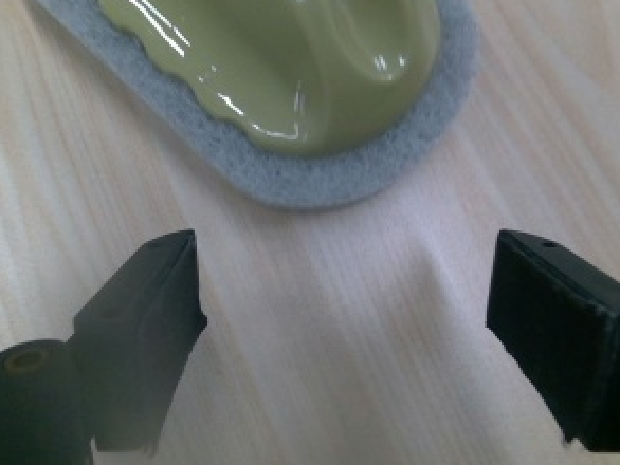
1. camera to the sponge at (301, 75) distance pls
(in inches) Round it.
The sponge at (301, 75) has a depth from the camera of 4 in.
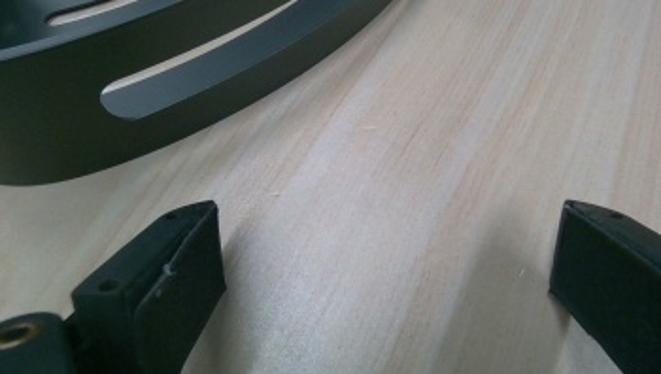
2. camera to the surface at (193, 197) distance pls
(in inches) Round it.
The surface at (193, 197) has a depth from the camera of 5 in.
